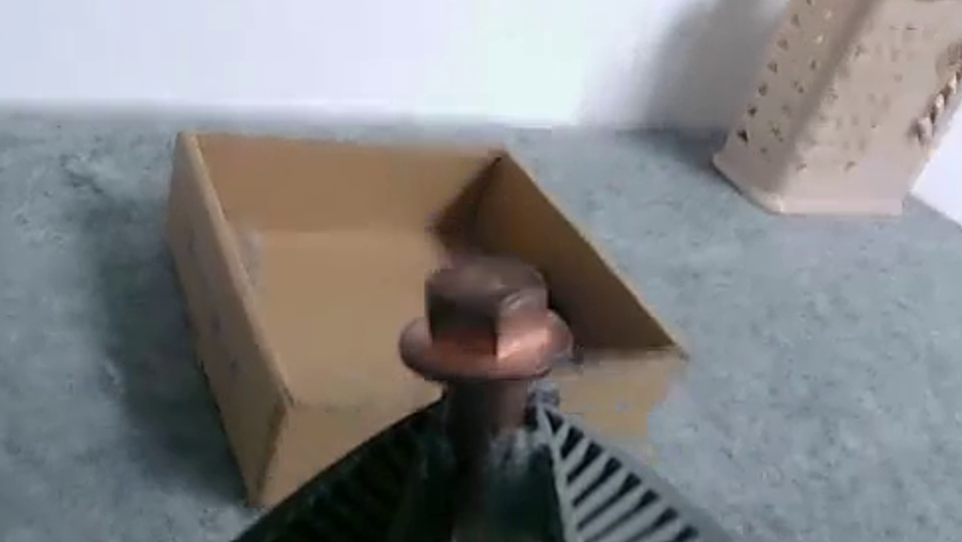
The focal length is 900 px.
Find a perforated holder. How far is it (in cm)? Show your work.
Position in the image: (869, 56)
Edges: (779, 21), (953, 115)
Span in pixels = √((953 − 779)² + (115 − 21)²) = 198 px
Actual span ≈ 12.7 cm
Depth = focal length × actual span ÷ span in pixels = 900 × 12.7 ÷ 198 = 57.7 cm
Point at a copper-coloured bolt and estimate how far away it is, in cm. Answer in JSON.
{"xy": [484, 333], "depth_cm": 10.7}
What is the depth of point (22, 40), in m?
0.411
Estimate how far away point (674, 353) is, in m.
0.328
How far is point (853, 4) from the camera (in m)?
0.531
